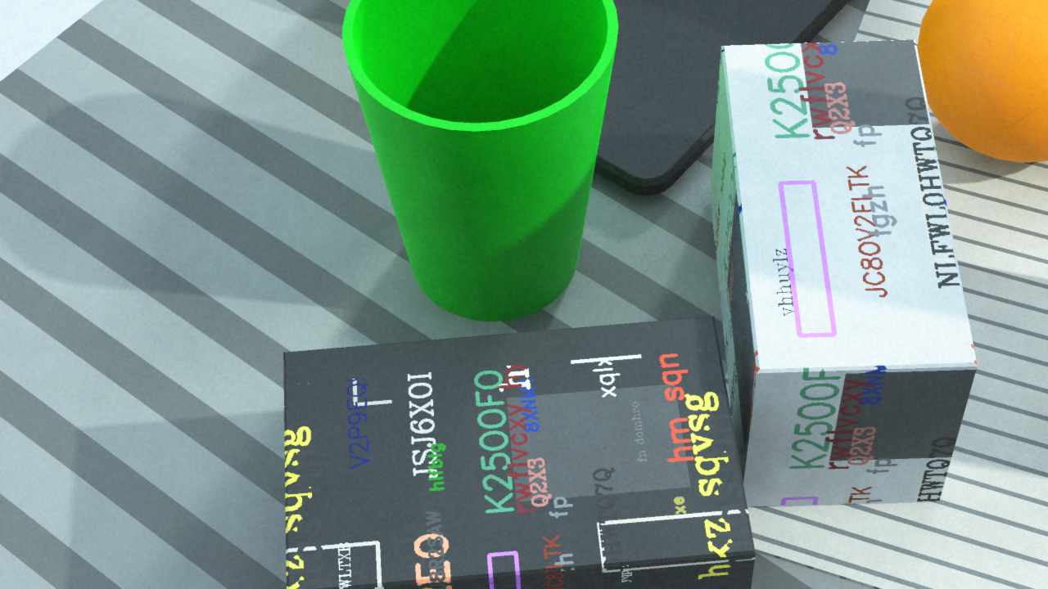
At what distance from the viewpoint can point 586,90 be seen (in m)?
0.559

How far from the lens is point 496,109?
647 mm

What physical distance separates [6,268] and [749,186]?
257mm

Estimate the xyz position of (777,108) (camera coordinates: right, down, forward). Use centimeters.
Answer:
(7.7, -5.6, 59.7)

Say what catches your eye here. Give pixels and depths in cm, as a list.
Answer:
- box (837,275): 55.9 cm

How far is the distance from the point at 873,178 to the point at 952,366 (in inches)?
2.69

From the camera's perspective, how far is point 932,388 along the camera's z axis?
0.548 m

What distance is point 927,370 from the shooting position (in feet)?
1.777

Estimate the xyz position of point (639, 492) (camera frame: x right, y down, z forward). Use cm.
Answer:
(3.1, 5.4, 53.4)

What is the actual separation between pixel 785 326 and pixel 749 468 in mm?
54

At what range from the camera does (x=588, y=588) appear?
530mm

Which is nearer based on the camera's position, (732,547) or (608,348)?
(732,547)

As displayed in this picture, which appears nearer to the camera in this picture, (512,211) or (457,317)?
(512,211)

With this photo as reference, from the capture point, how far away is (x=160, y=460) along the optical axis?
2.025 ft

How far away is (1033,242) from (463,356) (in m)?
0.213

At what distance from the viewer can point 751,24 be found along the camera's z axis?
70.9 centimetres

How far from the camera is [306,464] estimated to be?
542mm
